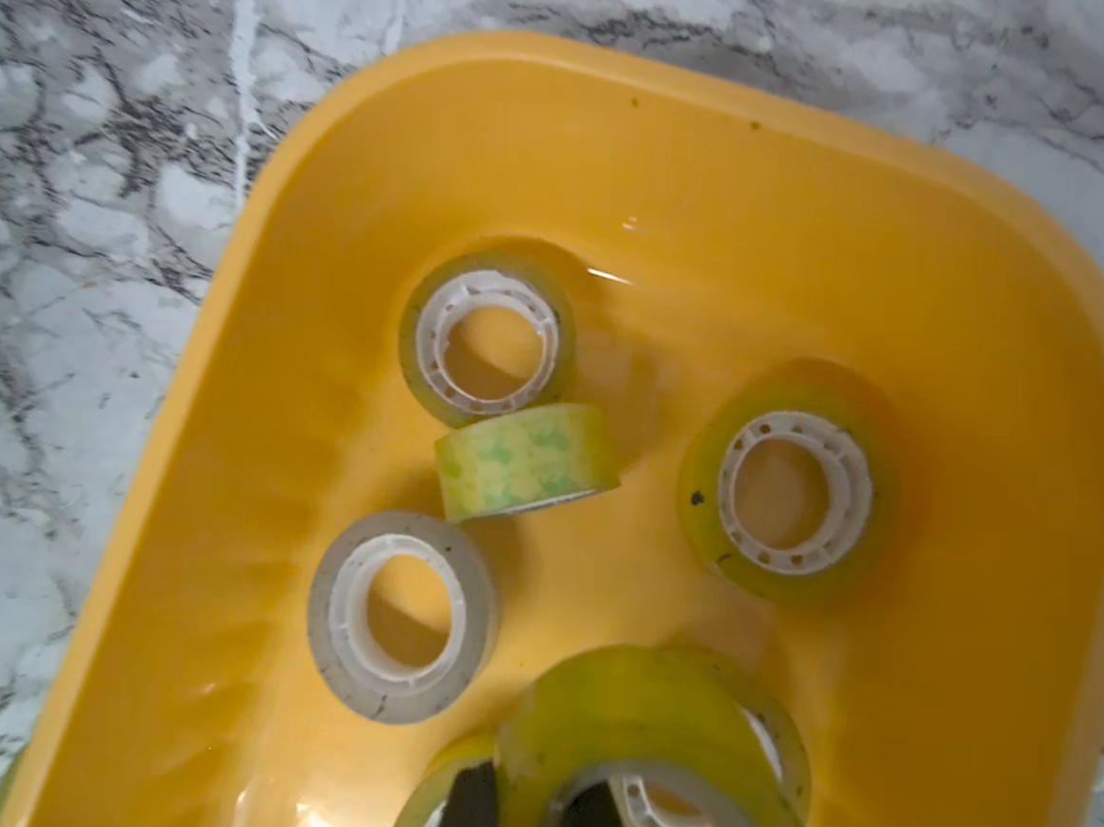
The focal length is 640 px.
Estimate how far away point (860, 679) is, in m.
0.156
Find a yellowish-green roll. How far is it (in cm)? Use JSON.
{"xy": [532, 458], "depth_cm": 14.8}
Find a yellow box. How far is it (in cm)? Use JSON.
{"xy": [749, 232], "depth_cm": 14.1}
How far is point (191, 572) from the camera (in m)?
0.133
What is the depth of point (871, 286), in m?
0.139
